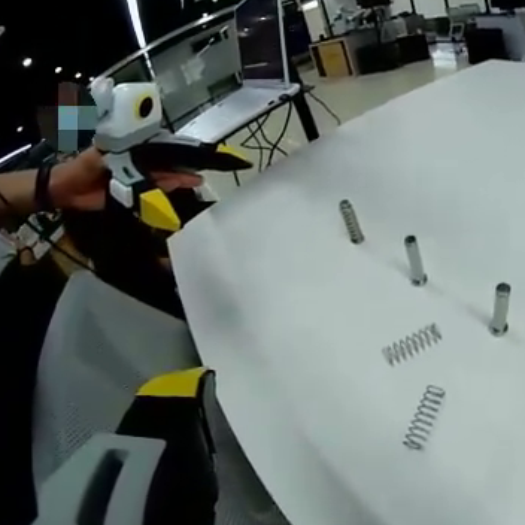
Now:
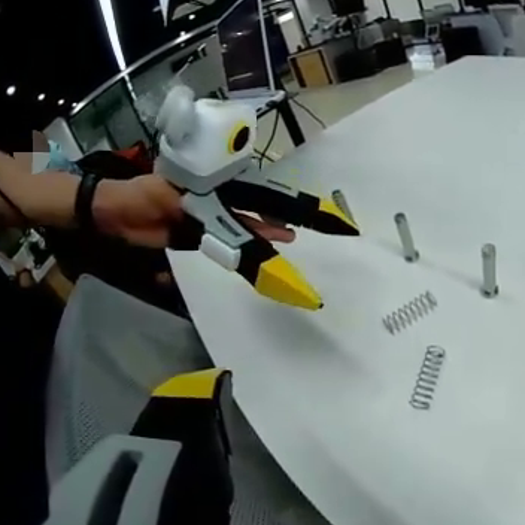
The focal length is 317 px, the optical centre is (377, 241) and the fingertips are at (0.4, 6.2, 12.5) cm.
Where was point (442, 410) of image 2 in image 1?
[438, 451]
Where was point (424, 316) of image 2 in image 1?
[426, 349]
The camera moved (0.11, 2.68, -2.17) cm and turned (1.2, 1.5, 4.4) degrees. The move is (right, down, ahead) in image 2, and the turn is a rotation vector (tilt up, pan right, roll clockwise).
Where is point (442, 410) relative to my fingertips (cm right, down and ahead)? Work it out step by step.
Match in image 1: (438, 451)
Lens distortion: too large to triangulate
Depth by eye ≈ 21.4 cm
Right of the camera ≈ 4.9 cm
Down from the camera ≈ 13.0 cm
Offset = (right, down, depth) - fingertips = (4.9, 13.0, 21.4) - (0.4, 6.2, 12.5) = (4.5, 6.8, 8.9) cm
Between the fingers? no
